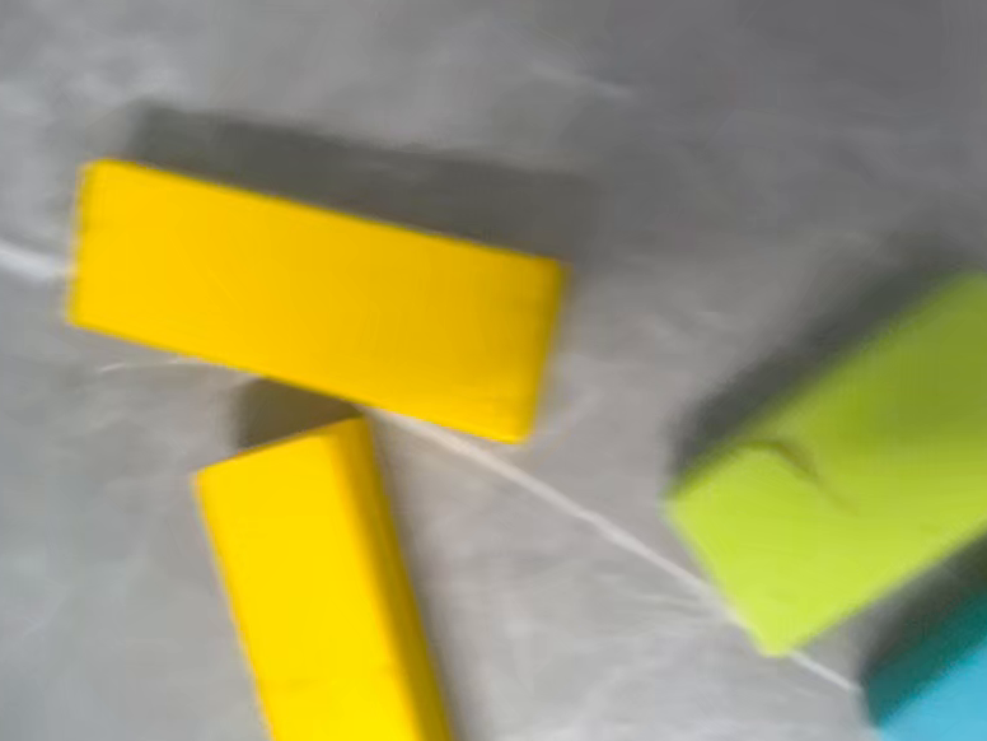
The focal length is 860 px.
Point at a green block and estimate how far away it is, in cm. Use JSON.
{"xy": [939, 428], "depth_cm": 13.4}
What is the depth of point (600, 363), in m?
0.158
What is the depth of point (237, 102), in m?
0.170
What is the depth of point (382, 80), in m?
0.163
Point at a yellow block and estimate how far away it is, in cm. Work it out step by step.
Pixel: (388, 316)
Endpoints: (78, 247), (548, 355)
Apparent size = √((548 − 78)² + (355 − 247)²) = 482 px
True size ≈ 9.2 cm
Distance from the camera = focal length × true size / apparent size = 860 × 9.2 / 482 = 16.4 cm
